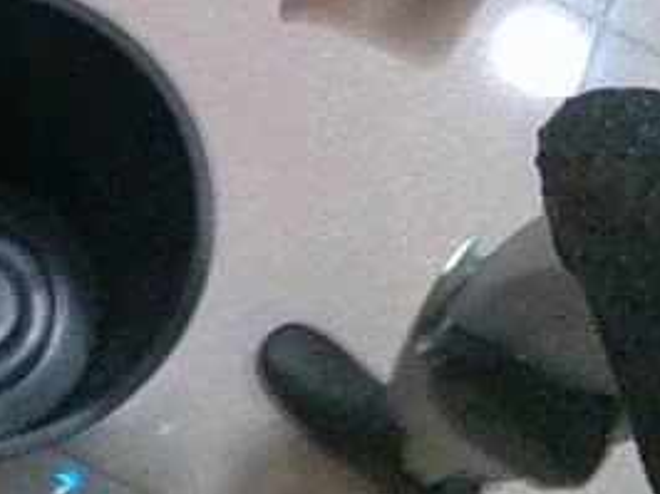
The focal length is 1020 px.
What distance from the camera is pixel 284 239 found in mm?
760

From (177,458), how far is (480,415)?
0.31 metres

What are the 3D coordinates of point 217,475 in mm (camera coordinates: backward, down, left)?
(-708, 153, 78)

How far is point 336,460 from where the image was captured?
741 mm

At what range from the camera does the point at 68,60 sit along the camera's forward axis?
552mm

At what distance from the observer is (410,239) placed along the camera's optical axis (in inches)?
31.41

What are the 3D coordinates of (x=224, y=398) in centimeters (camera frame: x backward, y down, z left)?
(-72.0, 10.4, 7.5)

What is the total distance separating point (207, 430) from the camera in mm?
712

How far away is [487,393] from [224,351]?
31.2 cm

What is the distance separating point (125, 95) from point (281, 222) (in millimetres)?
244

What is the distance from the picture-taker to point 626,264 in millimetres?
95

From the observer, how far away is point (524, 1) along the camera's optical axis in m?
0.89

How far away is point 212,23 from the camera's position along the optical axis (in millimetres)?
790

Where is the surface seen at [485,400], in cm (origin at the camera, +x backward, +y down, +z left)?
(-45.0, 6.2, -6.2)

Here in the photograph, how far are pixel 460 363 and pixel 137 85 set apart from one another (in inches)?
8.36

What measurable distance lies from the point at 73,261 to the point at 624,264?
62.6cm

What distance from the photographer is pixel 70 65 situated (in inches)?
21.85
